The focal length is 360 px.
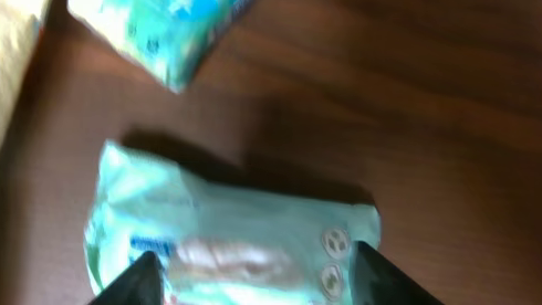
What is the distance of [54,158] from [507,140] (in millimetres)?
210

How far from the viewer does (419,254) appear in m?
0.17

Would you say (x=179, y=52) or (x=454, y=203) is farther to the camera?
(x=454, y=203)

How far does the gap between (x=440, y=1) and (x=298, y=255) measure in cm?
13.6

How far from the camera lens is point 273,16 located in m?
0.17

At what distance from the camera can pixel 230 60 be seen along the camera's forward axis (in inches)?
6.43

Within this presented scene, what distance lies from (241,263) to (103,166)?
0.07 meters

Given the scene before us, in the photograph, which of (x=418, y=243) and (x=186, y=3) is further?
(x=418, y=243)

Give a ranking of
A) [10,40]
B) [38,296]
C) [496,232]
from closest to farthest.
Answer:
[10,40] < [38,296] < [496,232]

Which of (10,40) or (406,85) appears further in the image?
(406,85)

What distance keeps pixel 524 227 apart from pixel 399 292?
0.14m

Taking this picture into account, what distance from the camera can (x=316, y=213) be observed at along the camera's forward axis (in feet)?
0.47

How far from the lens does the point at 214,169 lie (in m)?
0.16

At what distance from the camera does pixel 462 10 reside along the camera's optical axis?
0.17 metres

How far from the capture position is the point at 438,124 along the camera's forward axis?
17.3 centimetres

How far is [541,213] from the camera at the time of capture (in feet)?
0.58

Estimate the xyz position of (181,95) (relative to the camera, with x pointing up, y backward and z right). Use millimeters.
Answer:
(26, -161, -41)

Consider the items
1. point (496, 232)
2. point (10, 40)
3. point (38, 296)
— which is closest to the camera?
point (10, 40)

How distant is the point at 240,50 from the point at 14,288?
5.85 inches

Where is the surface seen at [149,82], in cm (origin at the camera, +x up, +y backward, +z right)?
(3.2, -16.0, -5.5)

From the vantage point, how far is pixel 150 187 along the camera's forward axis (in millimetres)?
134

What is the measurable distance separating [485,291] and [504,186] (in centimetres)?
5.0

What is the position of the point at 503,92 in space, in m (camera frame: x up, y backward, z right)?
(0.029, -0.176, 0.110)
